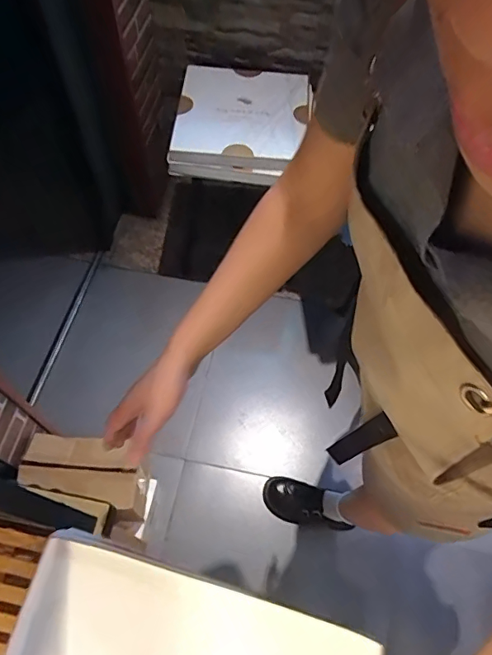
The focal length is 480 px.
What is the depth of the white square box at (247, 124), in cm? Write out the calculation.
Endpoints: (173, 123), (307, 123)
Actual size ≈ 37.0 cm
Apparent size = 307 - 173 = 134 px
Depth = focal length × actual size / apparent size = 480 × 37.0 / 134 = 132.5 cm
